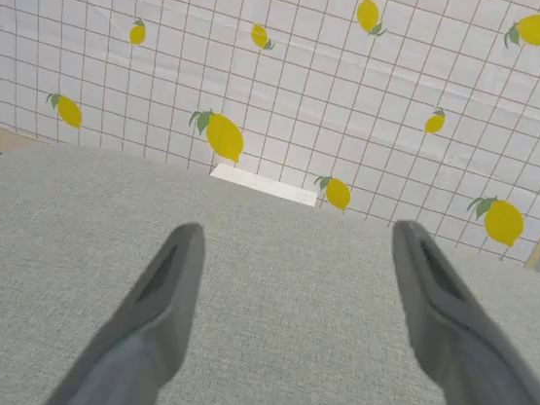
Q: How far apart, point to point, are the surface at column 292, row 230 and the surface at column 149, row 316 (inches)?
A: It comes to 13.4 inches.
Q: how far past the surface at column 241, row 305 is the surface at column 104, row 94, depth-wise
(in inches)
A: Roughly 27.8 inches farther from the camera.
Q: If I'm looking through this camera, how far away is the surface at column 31, row 200 (inches)?
A: Roughly 15.2 inches from the viewpoint.
Q: From the camera's point of view, which is nearer: the surface at column 99, row 376 or the surface at column 326, row 396?
A: That would be the surface at column 99, row 376.
Q: What's the distance from my viewpoint to the surface at column 149, row 316 (inches)?
A: Close to 3.3 inches.
Q: Estimate the true distance between the surface at column 241, row 305 and the surface at column 104, row 94. (in inches)
A: ~32.9 inches
Q: Determine the distance from the surface at column 31, row 200 to the surface at column 99, row 376. (in inches)
A: The distance is about 14.1 inches.
